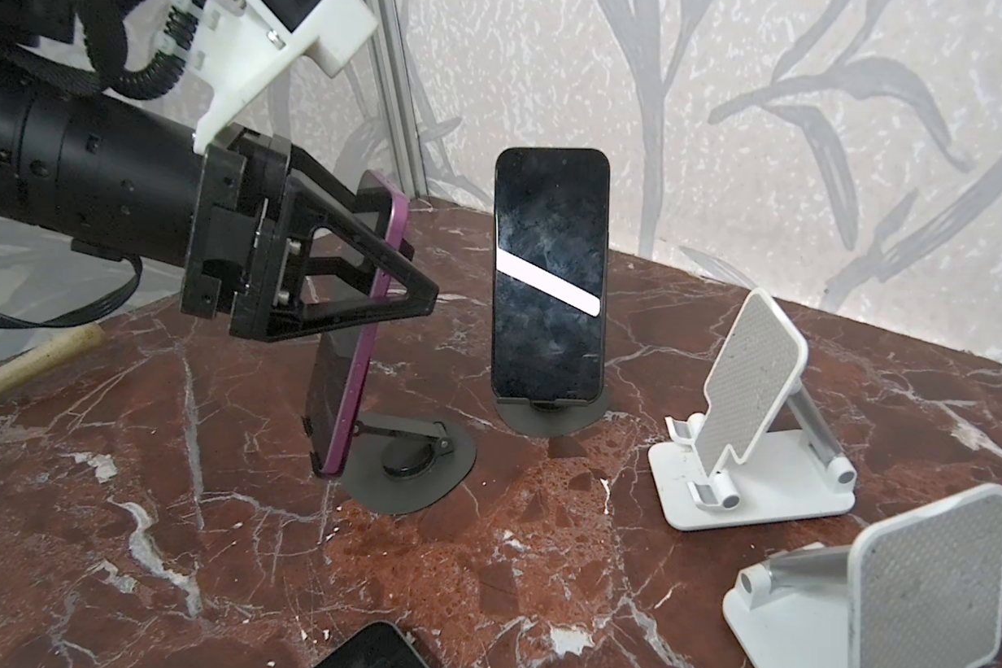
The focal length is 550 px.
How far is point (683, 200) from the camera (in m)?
0.569
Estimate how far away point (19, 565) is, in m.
0.309
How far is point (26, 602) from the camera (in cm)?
29.1
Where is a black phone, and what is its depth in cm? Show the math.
Position in the image: (552, 184)
Edges: (495, 274), (605, 276)
Size in the image = √((605 − 495)² + (276 − 274)²) = 110 px
Real size ≈ 6.9 cm
Distance = focal length × real size ÷ size in the image = 550 × 6.9 ÷ 110 = 34.5 cm
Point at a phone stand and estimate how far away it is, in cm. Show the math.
Position in the image: (731, 472)
Edges: (649, 459), (809, 397)
Size in the image = √((809 − 649)² + (459 − 397)²) = 172 px
Real size ≈ 10.0 cm
Distance = focal length × real size ÷ size in the image = 550 × 10.0 ÷ 172 = 32.0 cm
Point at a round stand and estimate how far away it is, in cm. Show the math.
Position in the image: (542, 421)
Edges: (504, 421), (608, 408)
Size in the image = √((608 − 504)² + (421 − 408)²) = 105 px
Real size ≈ 7.5 cm
Distance = focal length × real size ÷ size in the image = 550 × 7.5 ÷ 105 = 39.3 cm
